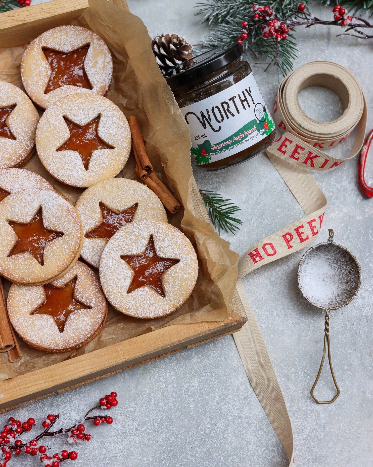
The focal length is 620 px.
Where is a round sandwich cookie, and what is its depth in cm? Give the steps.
Pixel: (59, 310)
Opposite edges: (12, 323), (105, 299)
Span in pixels = √((105 - 12)² + (323 - 299)²) = 96 px
Real span ≈ 7.4 cm
Depth = focal length × real span / span in pixels = 620 × 7.4 / 96 = 47.8 cm
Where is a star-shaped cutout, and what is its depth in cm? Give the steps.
Pixel: (149, 268)
Opposite edges: (142, 286), (152, 235)
Span in pixels = √((152 - 142)² + (286 - 235)²) = 52 px
Real span ≈ 4.0 cm
Depth = focal length × real span / span in pixels = 620 × 4.0 / 52 = 47.7 cm
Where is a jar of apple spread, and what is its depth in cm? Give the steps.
Pixel: (221, 108)
Opposite edges: (204, 53), (240, 163)
Span in pixels = √((240 - 204)² + (163 - 53)²) = 116 px
Real span ≈ 9.1 cm
Depth = focal length × real span / span in pixels = 620 × 9.1 / 116 = 48.6 cm
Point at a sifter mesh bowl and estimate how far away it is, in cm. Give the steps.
Pixel: (328, 276)
Opposite edges: (324, 242), (333, 309)
Span in pixels = √((333 - 324)² + (309 - 242)²) = 68 px
Real span ≈ 5.7 cm
Depth = focal length × real span / span in pixels = 620 × 5.7 / 68 = 52.0 cm
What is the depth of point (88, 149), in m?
0.503
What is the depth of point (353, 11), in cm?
57.3
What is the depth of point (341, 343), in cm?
53.9
